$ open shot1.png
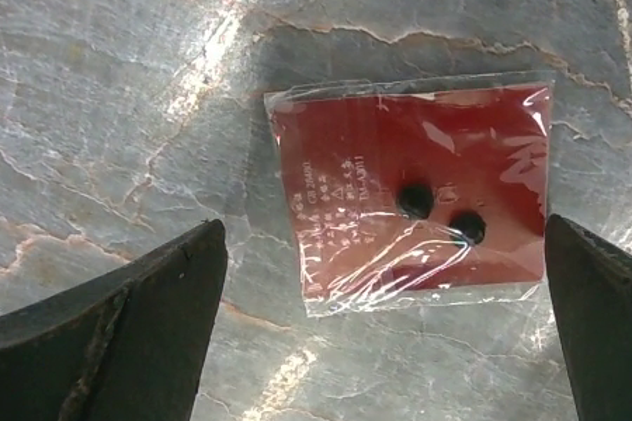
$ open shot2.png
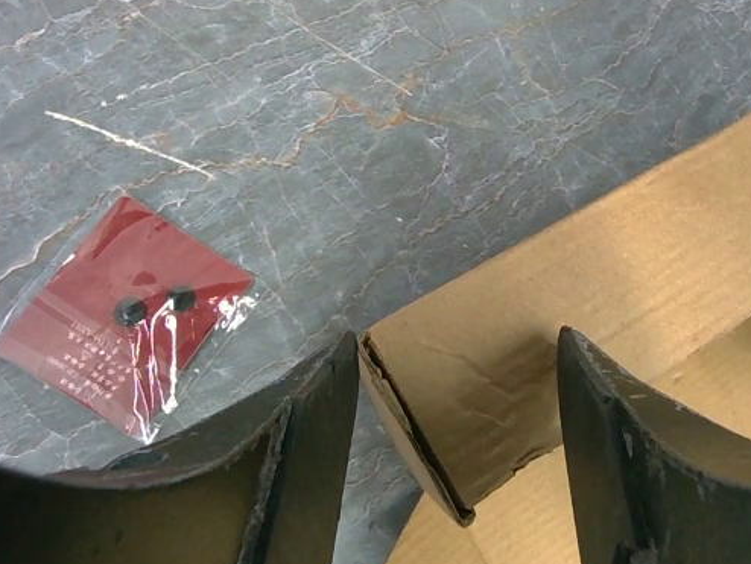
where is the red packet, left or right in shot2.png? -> Left
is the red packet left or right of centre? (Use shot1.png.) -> Right
